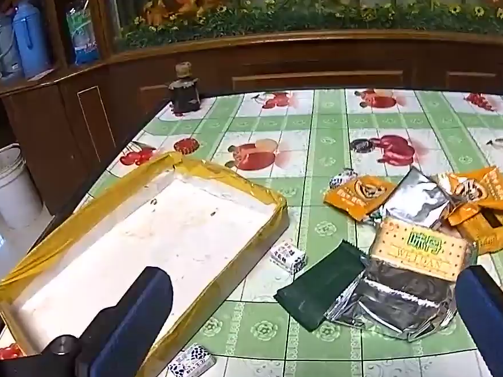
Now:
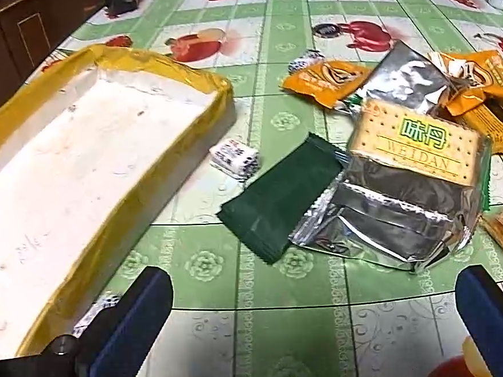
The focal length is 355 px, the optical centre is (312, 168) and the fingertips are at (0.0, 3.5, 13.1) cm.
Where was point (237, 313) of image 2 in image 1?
[286, 362]
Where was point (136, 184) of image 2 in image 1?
[217, 274]
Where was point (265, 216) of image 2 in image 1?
[308, 299]
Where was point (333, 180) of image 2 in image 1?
[357, 276]
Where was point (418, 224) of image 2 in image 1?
[412, 308]
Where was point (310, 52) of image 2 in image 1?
[347, 170]
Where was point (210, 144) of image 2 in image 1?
[269, 245]
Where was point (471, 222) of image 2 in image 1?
[453, 306]
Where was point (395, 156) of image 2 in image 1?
[402, 260]
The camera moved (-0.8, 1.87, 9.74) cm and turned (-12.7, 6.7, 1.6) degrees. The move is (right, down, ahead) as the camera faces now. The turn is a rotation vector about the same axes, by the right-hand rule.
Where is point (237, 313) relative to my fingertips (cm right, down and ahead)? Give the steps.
Match in image 1: (286, 362)
Lens distortion: too large to triangulate
Depth by eye ≈ 17.5 cm
Right of the camera ≈ -4.0 cm
Down from the camera ≈ 7.7 cm
From the fingertips = (right, down, depth) − fingertips = (-4.0, 7.7, 17.5) − (0.0, 3.5, 13.1) = (-4.0, 4.2, 4.4) cm
Between the fingers? no
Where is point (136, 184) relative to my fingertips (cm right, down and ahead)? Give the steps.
Match in image 1: (217, 274)
Lens distortion: too large to triangulate
Depth by eye ≈ 18.5 cm
Right of the camera ≈ -10.0 cm
Down from the camera ≈ 0.9 cm
From the fingertips = (right, down, depth) − fingertips = (-10.0, 0.9, 18.5) − (0.0, 3.5, 13.1) = (-10.0, -2.6, 5.4) cm
Between the fingers? no
